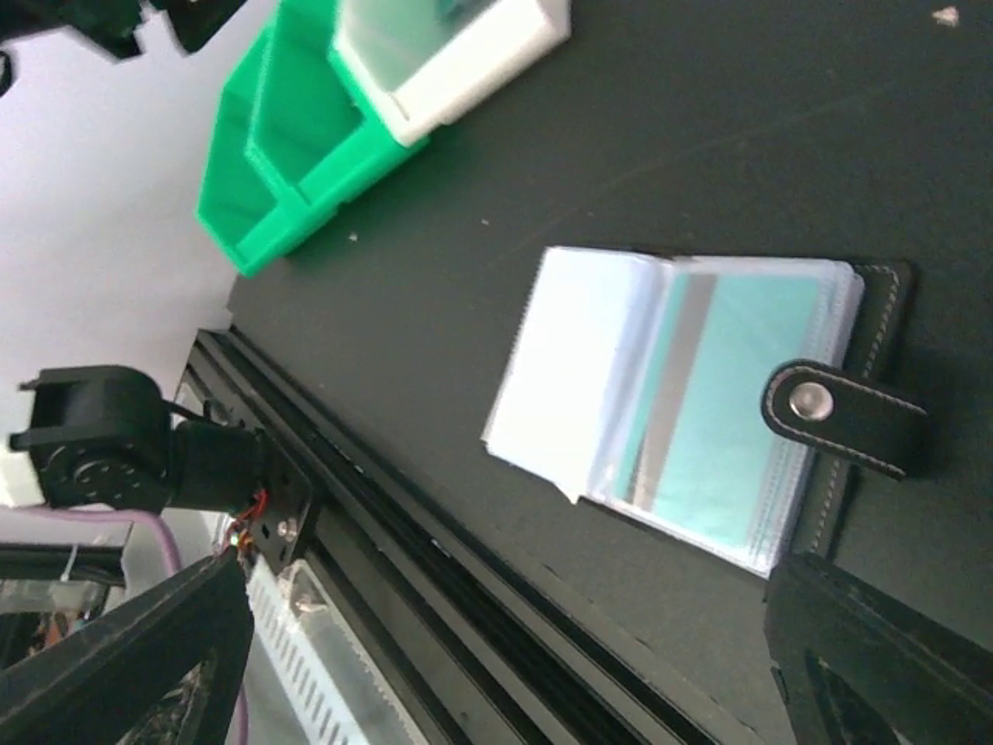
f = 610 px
> What is the separation between the fingertips and the teal credit card seen at 730,412? Use cm.
Around 12 centimeters
> How far do the arm's fingertips sit from the black snap strap seen at 846,413? Use cm.
Around 11 centimeters
